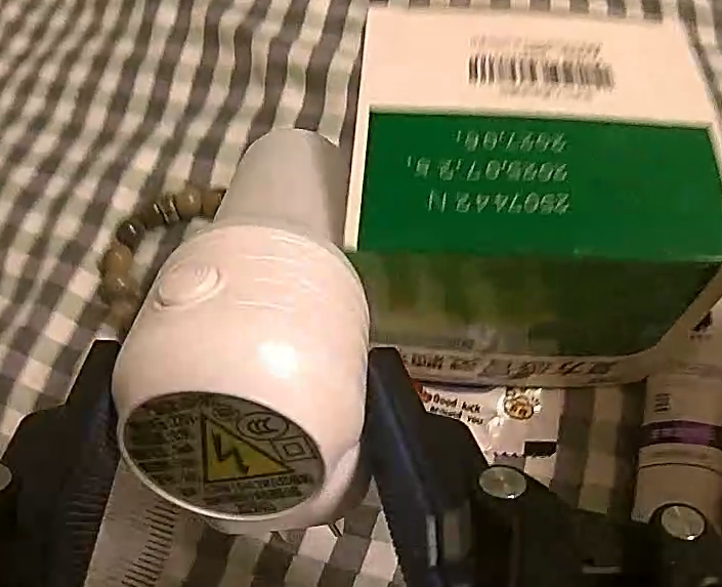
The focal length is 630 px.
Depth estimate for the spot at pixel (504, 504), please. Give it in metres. 0.079 m
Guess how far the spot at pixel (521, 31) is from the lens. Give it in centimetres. 14.3 cm
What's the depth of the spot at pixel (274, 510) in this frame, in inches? 4.1 in
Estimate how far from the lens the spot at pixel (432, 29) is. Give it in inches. 5.8 in
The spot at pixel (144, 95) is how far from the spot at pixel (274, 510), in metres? 0.204 m
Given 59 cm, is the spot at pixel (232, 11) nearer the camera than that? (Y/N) Y
